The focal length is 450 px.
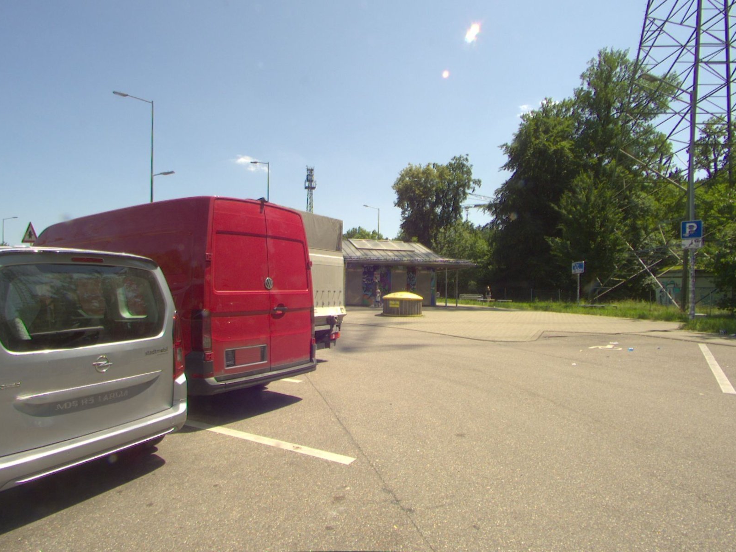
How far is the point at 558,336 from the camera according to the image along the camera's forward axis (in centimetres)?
1429

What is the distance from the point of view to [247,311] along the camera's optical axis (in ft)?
17.0

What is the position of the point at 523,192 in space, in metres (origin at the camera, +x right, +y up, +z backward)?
(16.82, 8.72, -50.32)

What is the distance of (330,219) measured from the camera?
9.25m

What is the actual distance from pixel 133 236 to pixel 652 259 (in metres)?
49.3

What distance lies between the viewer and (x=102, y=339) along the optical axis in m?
3.20

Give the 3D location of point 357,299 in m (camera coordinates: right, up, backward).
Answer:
(-0.74, -1.46, -29.24)

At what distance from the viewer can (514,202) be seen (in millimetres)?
50591

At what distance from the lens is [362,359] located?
31.9 ft

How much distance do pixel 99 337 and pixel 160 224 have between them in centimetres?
245

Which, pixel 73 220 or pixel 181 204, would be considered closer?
pixel 181 204

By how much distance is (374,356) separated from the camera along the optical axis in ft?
32.9

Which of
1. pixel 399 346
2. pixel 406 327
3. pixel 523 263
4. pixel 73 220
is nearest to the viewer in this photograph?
pixel 73 220

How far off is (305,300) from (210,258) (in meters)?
1.60

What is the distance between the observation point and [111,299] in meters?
4.14

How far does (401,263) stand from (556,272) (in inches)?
1116

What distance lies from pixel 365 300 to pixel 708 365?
2145cm

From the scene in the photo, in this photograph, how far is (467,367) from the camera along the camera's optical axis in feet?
28.7

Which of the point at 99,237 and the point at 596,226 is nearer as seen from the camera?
the point at 99,237

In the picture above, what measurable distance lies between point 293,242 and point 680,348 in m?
10.7

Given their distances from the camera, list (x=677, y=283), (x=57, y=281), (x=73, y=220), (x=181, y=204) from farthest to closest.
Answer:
(x=677, y=283), (x=73, y=220), (x=181, y=204), (x=57, y=281)

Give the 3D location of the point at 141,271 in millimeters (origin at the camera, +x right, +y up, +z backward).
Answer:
(-1931, 39, -3760)
